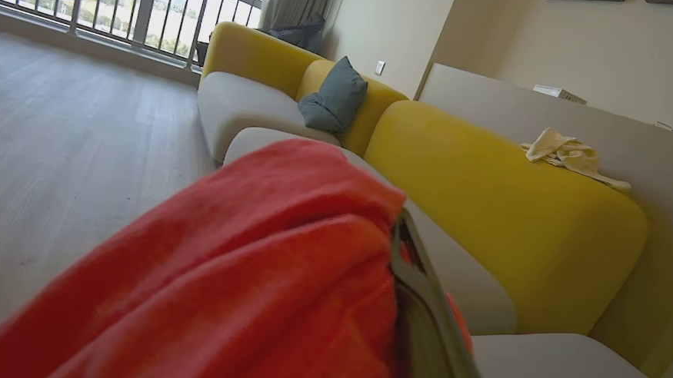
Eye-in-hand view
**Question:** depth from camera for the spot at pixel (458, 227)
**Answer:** It's about 107.4 cm away.

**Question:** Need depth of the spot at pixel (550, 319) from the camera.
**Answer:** Maybe 85.6 cm.

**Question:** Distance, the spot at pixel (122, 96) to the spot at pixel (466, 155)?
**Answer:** approx 210.8 cm

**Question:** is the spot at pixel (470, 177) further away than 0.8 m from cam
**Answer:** yes

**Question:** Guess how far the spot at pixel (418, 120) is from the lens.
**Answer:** Close to 141.1 cm.

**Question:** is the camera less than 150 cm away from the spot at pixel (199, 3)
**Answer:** no

